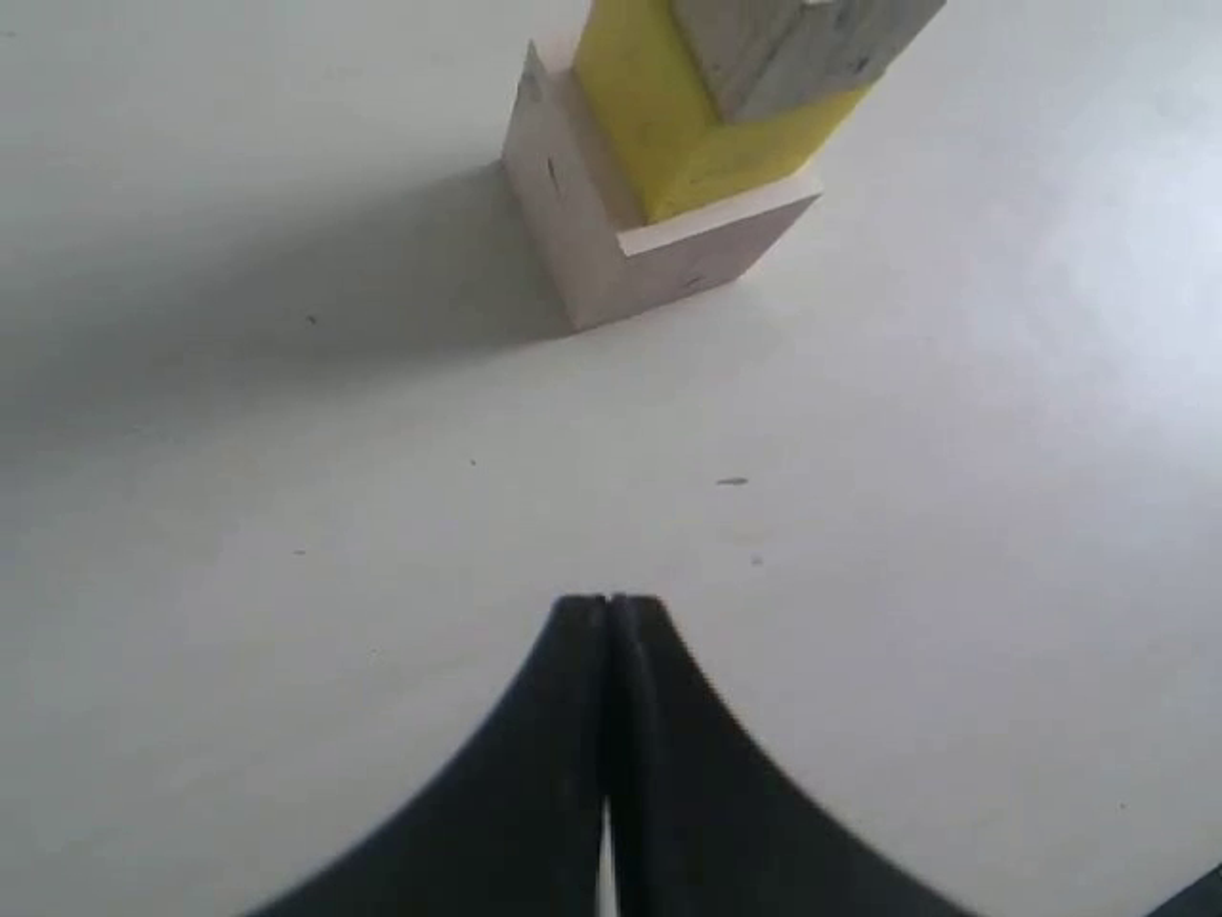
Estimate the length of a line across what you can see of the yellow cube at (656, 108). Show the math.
Actual span ≈ 7.9 cm
Edge pixels: (577, 75), (796, 169)
Span in pixels = sqrt((796 - 577)^2 + (169 - 75)^2) = 238 px
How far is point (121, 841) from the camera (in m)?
0.298
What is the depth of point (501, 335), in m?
0.372
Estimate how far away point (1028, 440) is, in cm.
41.9
